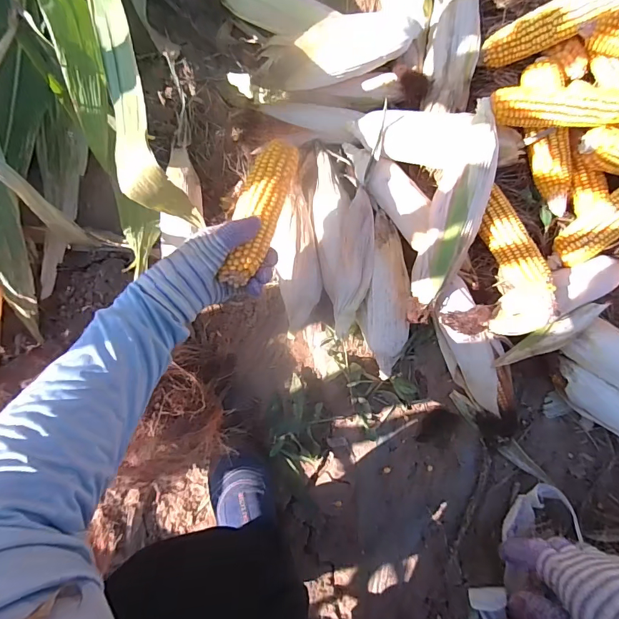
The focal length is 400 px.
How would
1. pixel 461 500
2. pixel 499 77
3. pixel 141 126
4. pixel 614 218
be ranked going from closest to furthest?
pixel 141 126 < pixel 614 218 < pixel 499 77 < pixel 461 500

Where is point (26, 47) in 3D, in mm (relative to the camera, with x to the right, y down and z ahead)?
(-324, -302, 459)

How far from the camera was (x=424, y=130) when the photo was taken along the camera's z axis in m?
0.486

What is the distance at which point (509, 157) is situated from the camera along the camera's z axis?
48.7cm

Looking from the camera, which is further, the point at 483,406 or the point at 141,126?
the point at 483,406

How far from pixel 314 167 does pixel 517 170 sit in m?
0.277

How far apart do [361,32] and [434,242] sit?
10.84 inches

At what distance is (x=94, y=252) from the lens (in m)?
0.595

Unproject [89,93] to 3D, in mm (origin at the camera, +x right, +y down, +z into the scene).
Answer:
(-256, -253, 465)

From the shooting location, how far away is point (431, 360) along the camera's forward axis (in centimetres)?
55.7

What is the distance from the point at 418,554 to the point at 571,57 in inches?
27.58

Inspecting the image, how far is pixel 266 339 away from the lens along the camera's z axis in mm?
604

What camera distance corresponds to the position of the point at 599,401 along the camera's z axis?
486 mm

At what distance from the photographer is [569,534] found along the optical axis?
1.744ft

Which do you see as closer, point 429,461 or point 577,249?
point 577,249

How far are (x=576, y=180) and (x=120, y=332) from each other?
54.7cm

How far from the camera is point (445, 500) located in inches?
22.64

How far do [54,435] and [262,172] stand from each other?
0.978 ft

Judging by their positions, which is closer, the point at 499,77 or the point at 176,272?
the point at 176,272

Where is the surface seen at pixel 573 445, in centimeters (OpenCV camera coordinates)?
(36.6, 18.7, 54.1)

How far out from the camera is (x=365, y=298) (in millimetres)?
541

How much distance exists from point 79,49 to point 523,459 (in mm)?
740

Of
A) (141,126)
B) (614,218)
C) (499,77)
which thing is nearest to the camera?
(141,126)
